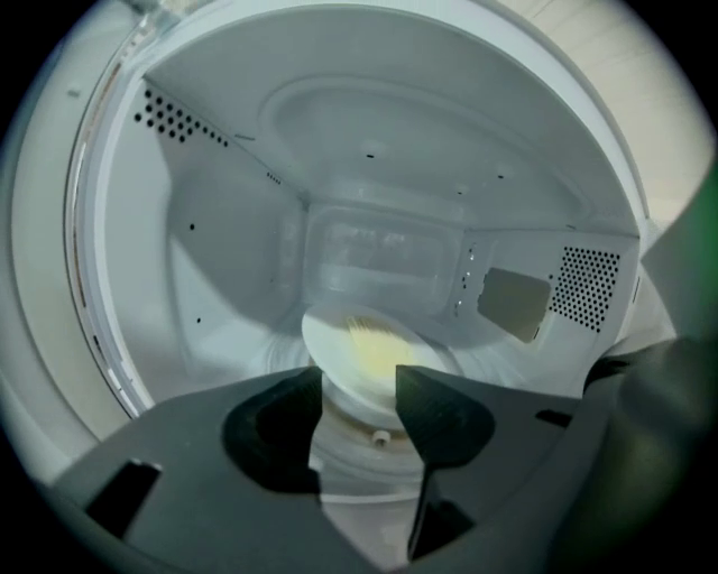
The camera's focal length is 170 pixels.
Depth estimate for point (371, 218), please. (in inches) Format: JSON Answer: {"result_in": 10.2}
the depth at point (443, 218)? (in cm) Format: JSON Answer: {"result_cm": 23.8}
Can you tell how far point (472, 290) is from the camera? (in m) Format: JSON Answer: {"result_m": 0.249}
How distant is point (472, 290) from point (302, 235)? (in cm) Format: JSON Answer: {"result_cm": 28.7}
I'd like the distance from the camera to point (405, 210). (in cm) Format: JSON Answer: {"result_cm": 23.6}
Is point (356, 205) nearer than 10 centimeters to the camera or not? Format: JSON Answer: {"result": false}
